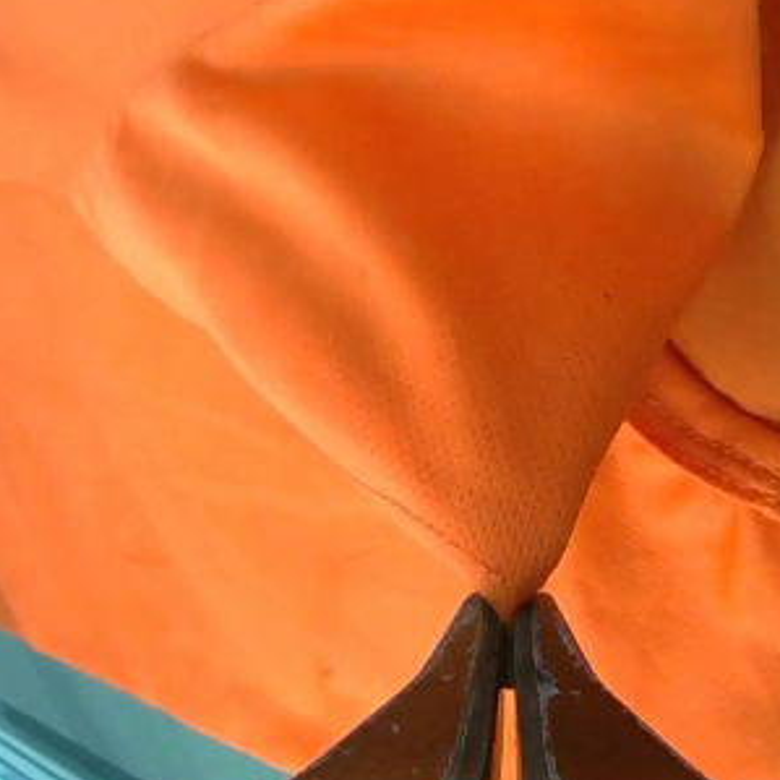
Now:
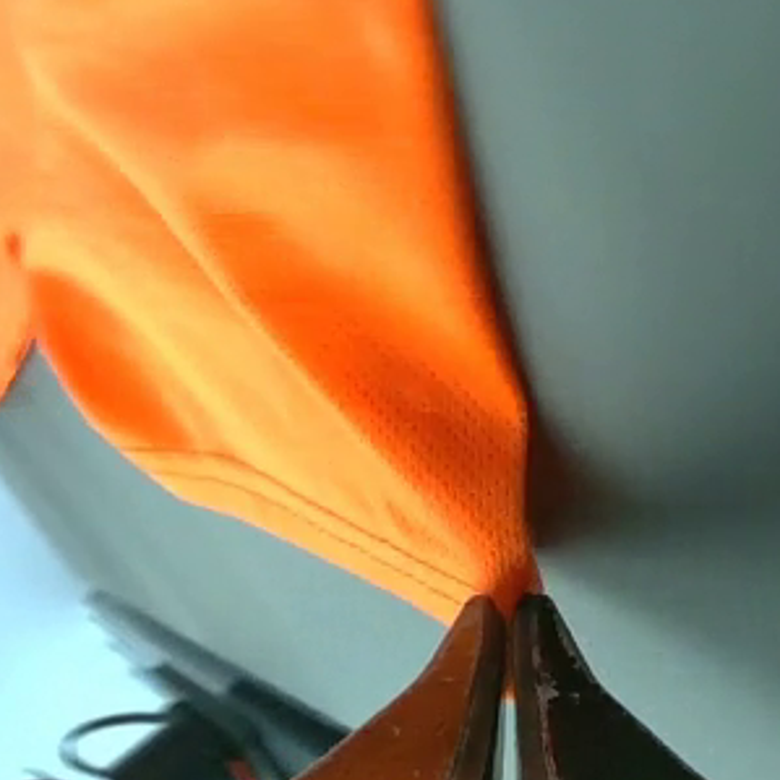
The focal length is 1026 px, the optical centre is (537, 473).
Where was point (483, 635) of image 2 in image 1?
on the gripper
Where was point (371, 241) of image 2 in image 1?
out of view
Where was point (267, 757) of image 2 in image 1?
out of view
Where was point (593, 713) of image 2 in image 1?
on the gripper
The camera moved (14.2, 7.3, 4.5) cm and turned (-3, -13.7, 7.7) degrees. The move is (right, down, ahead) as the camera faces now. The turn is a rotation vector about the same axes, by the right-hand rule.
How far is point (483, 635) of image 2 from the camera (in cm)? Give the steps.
Match in image 1: it moves with the camera, so can't triangulate
Depth by eye ~ 12.1 cm
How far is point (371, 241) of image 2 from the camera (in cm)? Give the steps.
Match in image 1: out of view, so can't triangulate
Depth by eye ~ 13.4 cm
